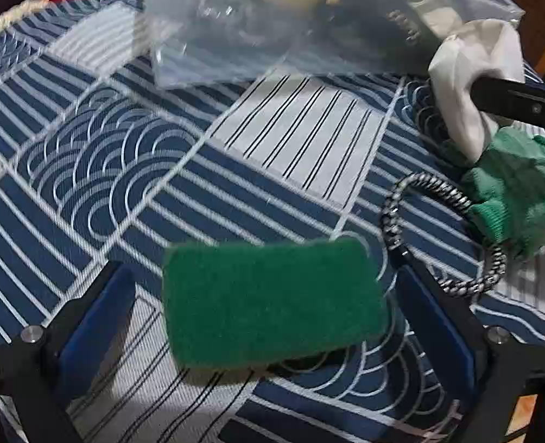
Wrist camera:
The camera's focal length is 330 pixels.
The surface at (206, 1) has a depth from the camera of 120 mm.
Measured in 3D, the distance from the surface at (171, 202) to the surface at (84, 11) is 198 mm.
Seen from the camera, the surface at (81, 426) lies at a depth of 85 mm.
Between the surface at (194, 2) and the surface at (445, 50), the one that lies farther from the camera is the surface at (445, 50).
